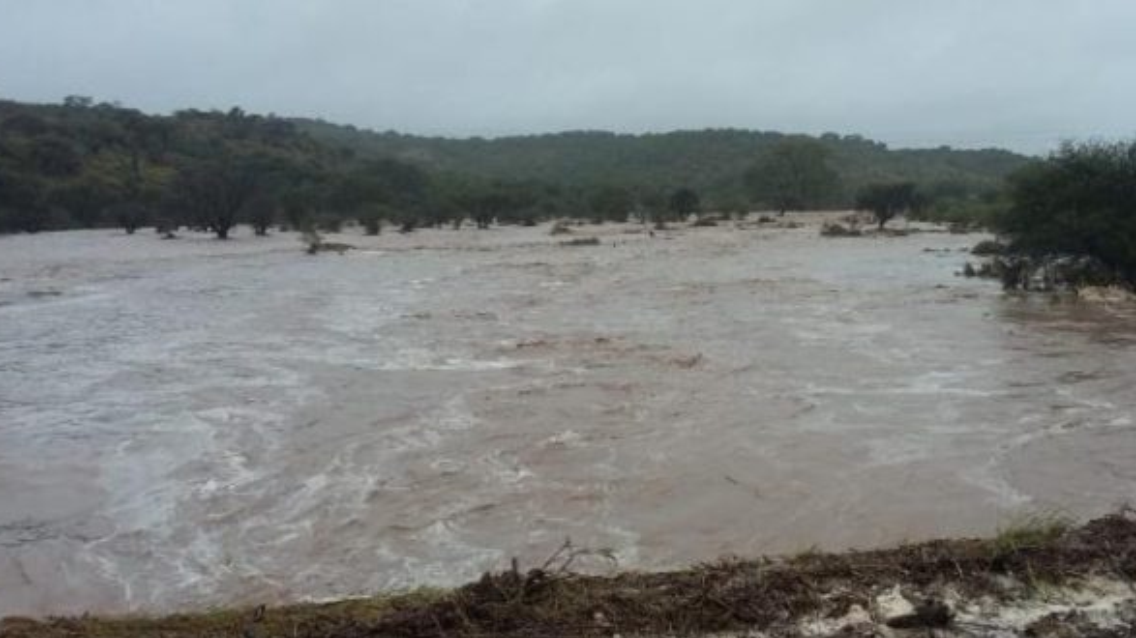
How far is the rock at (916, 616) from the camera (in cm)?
412.5
